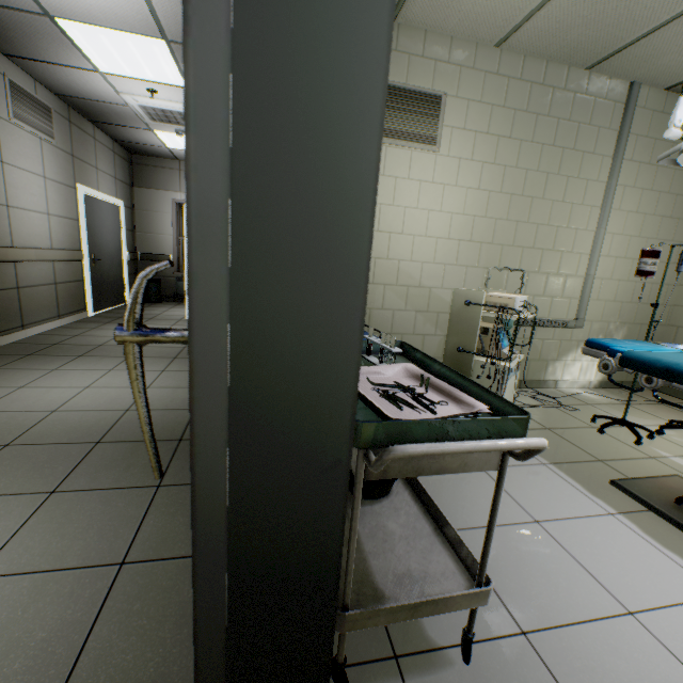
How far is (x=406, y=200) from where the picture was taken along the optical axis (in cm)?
328

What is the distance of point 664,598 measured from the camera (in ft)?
4.75

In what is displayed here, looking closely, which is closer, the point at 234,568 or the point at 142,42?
the point at 234,568

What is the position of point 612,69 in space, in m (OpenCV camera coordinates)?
(2.60, -2.61, 3.28)

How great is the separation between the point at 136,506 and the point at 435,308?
3010 mm

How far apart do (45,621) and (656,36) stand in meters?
5.26

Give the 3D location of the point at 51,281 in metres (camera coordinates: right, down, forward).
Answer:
(-4.23, -0.88, 4.99)

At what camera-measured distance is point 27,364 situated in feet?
11.5

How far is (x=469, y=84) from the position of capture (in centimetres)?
315

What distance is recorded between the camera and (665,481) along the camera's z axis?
7.43 ft

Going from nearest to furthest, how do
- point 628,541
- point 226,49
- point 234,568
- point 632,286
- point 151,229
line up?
point 226,49, point 234,568, point 628,541, point 632,286, point 151,229

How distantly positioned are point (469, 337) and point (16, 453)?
9.71ft

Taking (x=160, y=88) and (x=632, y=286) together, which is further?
(x=160, y=88)

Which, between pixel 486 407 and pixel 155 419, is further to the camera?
pixel 155 419

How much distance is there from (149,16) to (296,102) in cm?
399

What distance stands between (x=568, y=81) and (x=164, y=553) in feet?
16.2

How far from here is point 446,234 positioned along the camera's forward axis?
3439 millimetres

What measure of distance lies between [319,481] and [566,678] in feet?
4.05

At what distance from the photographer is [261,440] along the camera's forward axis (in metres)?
0.62

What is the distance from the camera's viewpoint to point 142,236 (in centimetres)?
814

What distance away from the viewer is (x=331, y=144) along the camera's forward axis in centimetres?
53

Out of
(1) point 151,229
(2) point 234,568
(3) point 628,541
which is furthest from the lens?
(1) point 151,229

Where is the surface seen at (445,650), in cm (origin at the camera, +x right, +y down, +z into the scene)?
(36, 106, 118)
